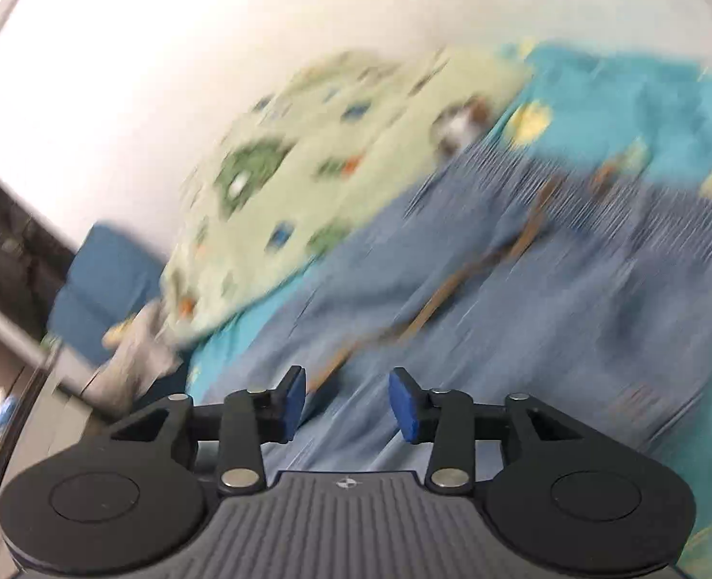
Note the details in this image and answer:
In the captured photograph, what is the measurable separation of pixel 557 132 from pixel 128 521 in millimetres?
456

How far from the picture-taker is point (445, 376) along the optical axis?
0.771 feet

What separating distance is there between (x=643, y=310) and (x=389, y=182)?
38.9 cm

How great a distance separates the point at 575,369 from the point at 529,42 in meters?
0.697

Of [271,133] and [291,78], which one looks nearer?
[271,133]

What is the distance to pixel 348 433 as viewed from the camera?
0.256 meters

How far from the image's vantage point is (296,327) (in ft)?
1.318

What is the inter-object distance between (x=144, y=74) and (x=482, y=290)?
1.220m

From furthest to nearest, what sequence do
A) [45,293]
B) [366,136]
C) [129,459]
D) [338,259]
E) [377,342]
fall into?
[45,293] → [366,136] → [338,259] → [377,342] → [129,459]

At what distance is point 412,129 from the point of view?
47.2 cm

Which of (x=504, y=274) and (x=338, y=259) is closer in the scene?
(x=504, y=274)

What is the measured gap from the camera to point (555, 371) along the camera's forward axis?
7.12 inches

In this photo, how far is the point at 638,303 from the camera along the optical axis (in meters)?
0.154

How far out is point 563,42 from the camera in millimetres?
452

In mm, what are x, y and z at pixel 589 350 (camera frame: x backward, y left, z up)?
(-171, -133, -35)

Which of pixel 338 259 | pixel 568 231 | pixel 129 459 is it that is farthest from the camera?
pixel 338 259

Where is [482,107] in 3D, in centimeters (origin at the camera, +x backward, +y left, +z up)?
(-42.1, -17.3, 24.6)

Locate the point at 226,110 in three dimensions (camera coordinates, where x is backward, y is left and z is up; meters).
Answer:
(-1.005, 0.418, 0.579)

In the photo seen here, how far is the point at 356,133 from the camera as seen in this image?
562 millimetres

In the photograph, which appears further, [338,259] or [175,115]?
[175,115]

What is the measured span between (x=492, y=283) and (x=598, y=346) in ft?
0.358

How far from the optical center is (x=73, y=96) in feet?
2.710

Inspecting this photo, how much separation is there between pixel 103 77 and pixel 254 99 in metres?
0.570
